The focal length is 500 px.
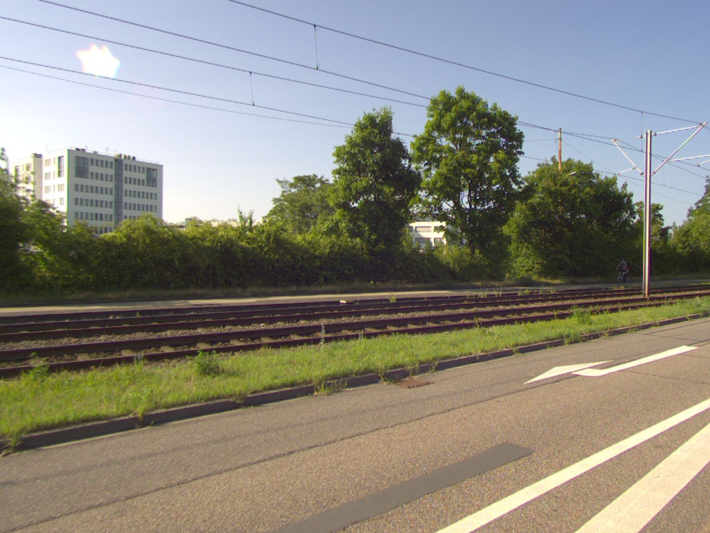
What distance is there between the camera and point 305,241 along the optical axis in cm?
2531

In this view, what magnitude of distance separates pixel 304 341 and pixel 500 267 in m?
24.7

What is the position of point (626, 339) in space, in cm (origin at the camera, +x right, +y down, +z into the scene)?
(540, 139, 989)

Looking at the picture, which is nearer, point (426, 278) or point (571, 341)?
point (571, 341)

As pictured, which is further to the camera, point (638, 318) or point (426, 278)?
point (426, 278)

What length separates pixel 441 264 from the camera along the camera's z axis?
29312mm

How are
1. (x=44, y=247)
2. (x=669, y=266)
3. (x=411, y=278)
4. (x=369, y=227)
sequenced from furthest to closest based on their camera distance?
(x=669, y=266) > (x=411, y=278) > (x=369, y=227) > (x=44, y=247)

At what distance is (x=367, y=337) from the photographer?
10412 mm

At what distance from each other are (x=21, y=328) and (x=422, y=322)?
934 centimetres

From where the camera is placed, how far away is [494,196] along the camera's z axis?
31.8m

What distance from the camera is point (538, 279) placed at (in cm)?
3431

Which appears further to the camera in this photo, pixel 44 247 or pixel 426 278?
pixel 426 278

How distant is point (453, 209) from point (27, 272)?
22021mm

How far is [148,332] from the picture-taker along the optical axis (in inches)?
443

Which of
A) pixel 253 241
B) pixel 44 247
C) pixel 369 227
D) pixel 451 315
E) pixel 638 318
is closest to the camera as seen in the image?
pixel 638 318

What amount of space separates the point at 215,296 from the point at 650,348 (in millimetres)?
16028

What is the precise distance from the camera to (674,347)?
885 centimetres

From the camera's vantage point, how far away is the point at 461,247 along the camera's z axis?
1319 inches

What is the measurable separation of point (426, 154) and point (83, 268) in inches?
793

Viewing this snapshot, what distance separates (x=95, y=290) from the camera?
19.1 metres

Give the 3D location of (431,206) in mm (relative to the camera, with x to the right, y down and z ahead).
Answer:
(5014, -3784, 32804)

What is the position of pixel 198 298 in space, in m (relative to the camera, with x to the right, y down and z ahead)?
(-6.19, 1.22, 20.19)

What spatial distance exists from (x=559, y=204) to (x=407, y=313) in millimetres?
23834
